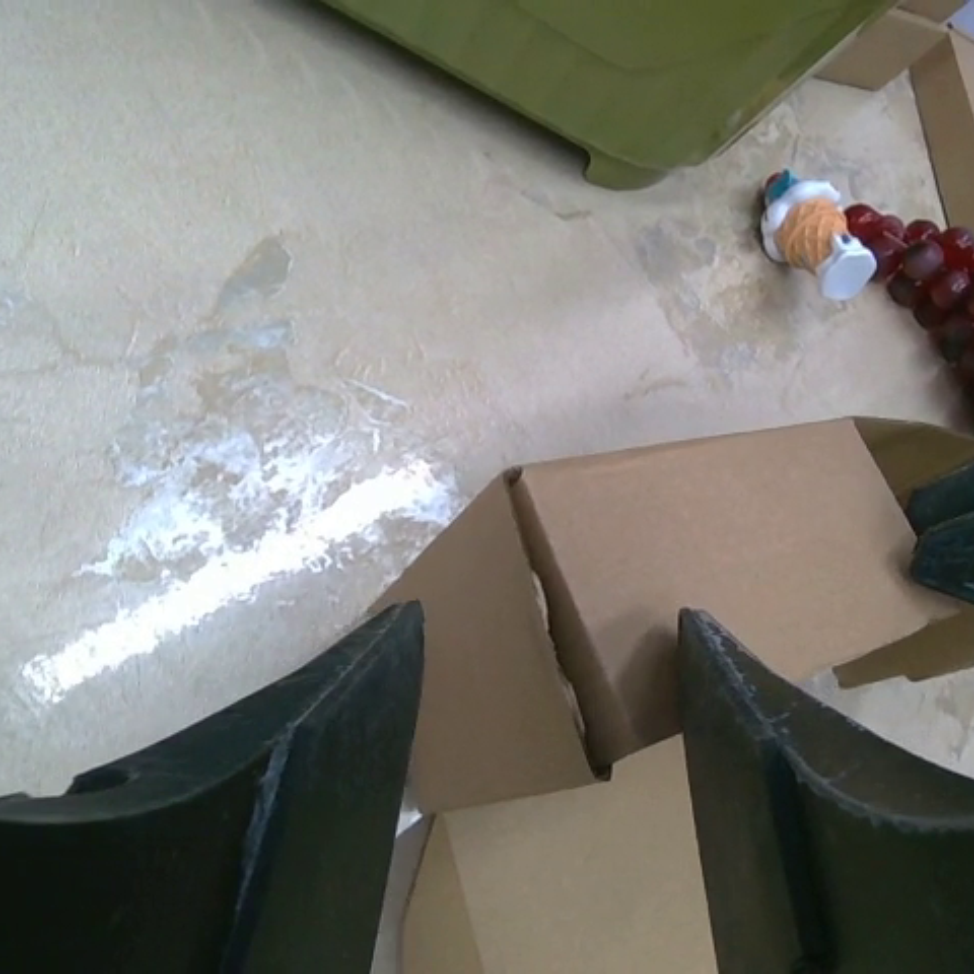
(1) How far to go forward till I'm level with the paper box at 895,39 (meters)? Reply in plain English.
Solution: 0.406 m ahead.
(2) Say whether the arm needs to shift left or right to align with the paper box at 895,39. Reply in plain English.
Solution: It's right for the paper box at 895,39.
